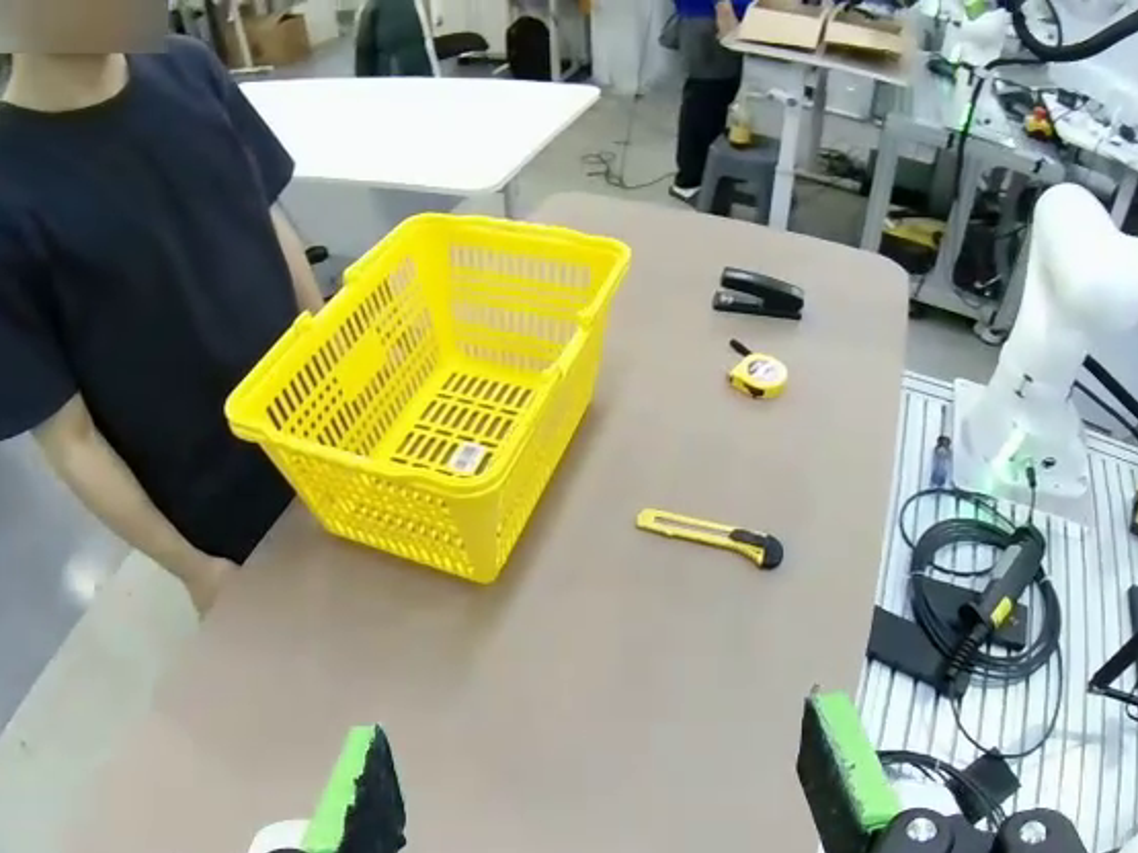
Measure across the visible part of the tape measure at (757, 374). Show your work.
Actual size ≈ 6.3 cm
Edge pixels: (736, 365), (784, 387)
Size in pixels = √((784 - 736)² + (387 - 365)²) = 53 px
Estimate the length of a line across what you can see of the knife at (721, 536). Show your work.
Actual size ≈ 14.4 cm
Edge pixels: (641, 511), (781, 556)
Size in pixels = √((781 - 641)² + (556 - 511)²) = 147 px
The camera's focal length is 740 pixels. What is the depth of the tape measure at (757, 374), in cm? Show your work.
Depth = focal length · actual size / size in pixels = 740 · 6.3 / 53 = 88.0 cm
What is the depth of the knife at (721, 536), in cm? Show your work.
Depth = focal length · actual size / size in pixels = 740 · 14.4 / 147 = 72.5 cm
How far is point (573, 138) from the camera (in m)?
3.44
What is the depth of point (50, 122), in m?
0.49
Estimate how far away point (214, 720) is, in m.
0.60
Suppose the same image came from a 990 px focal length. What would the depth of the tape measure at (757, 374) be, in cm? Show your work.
Depth = focal length · actual size / size in pixels = 990 · 6.3 / 53 = 117.7 cm
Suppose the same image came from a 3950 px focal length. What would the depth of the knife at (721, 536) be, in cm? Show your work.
Depth = focal length · actual size / size in pixels = 3950 · 14.4 / 147 = 386.9 cm
